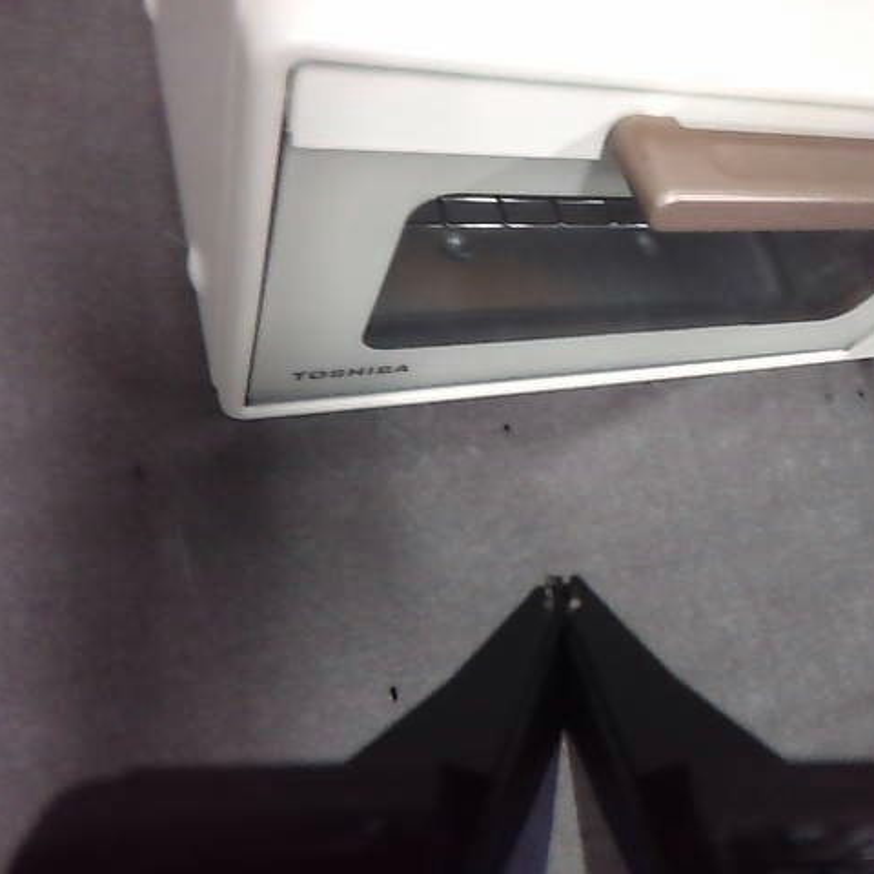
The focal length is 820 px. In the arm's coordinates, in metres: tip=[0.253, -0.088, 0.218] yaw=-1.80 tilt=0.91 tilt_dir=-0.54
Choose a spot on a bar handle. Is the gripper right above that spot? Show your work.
Bar handle: pixel (696, 181)
Where the gripper would land: (353, 782)
Error right in the picture ~ 0.037 m
Error up in the picture ~ 0.113 m
Picture right, in the arm's axes = (cos(yaw), sin(yaw)) = (cos(-1.80), sin(-1.80)) = (-0.227, -0.974)
Picture up, in the arm's axes = (-sin(yaw), cos(yaw)) = (0.974, -0.227)
Move = error right * picture right + error up * picture up = 0.037 * (-0.227, -0.974) + 0.113 * (0.974, -0.227) = (0.102, -0.062) m
Goal = tip + move = (0.253, -0.088) + (0.102, -0.062) = (0.355, -0.150) m
Length of the move = sqrt(0.102**2 + (-0.062)**2) = 0.119 m
Lined up (within 0.02 m)? 0.119 >= 0.02, so no
